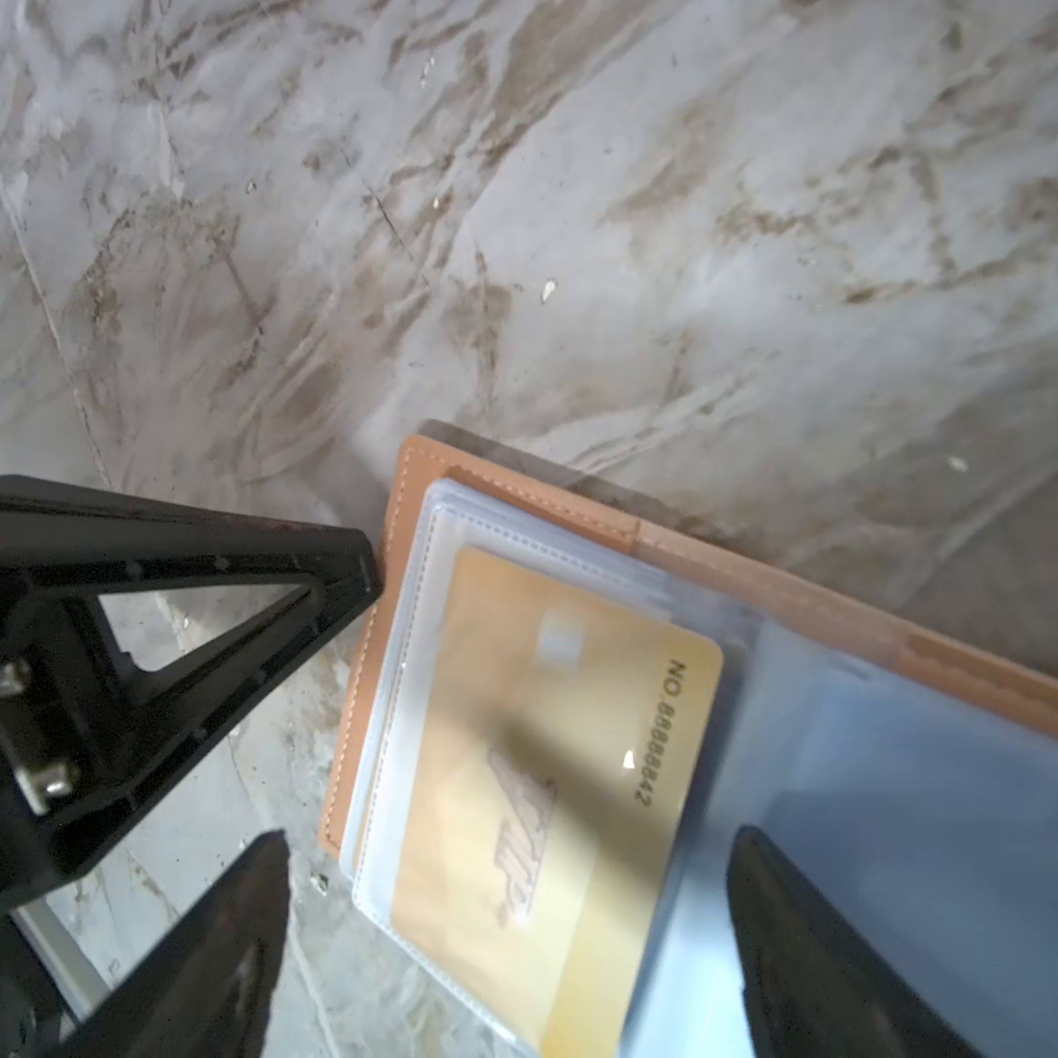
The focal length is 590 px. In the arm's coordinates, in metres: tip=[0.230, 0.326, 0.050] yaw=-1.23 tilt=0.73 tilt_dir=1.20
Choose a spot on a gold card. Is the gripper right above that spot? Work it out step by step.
Gold card: pixel (555, 778)
Where the gripper would land: (560, 814)
Gap right in the picture ≈ -0.001 m
Gap up in the picture ≈ 0.006 m
Picture right, in the arm's axes = (cos(yaw), sin(yaw)) = (cos(-1.23), sin(-1.23)) = (0.334, -0.942)
Picture up, in the arm's axes = (-sin(yaw), cos(yaw)) = (0.942, 0.334)
Move = gap right * picture right + gap up * picture up = -0.001 * (0.334, -0.942) + 0.006 * (0.942, 0.334) = (0.005, 0.003) m
New position = tip + move = (0.230, 0.326) + (0.005, 0.003) = (0.235, 0.329) m
Distance to move = sqrt(0.005^2 + 0.003^2) = 0.006 m
Lined up (within 0.02 m)? 0.006 < 0.02, so yes
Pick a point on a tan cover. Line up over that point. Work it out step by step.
Tan cover: pixel (958, 659)
Where the gripper would land: (560, 814)
Gap right in the picture ≈ 0.060 m
Gap up in the picture ≈ 0.032 m
Picture right, in the arm's axes = (cos(yaw), sin(yaw)) = (cos(-1.23), sin(-1.23)) = (0.334, -0.942)
Picture up, in the arm's axes = (-sin(yaw), cos(yaw)) = (0.942, 0.334)
Move = gap right * picture right + gap up * picture up = 0.060 * (0.334, -0.942) + 0.032 * (0.942, 0.334) = (0.050, -0.046) m
New position = tip + move = (0.230, 0.326) + (0.050, -0.046) = (0.280, 0.280) m
Distance to move = sqrt(0.050^2 + (-0.046)^2) = 0.068 m
Lined up to begin with (within 0.02 m)? 0.068 >= 0.02, so no
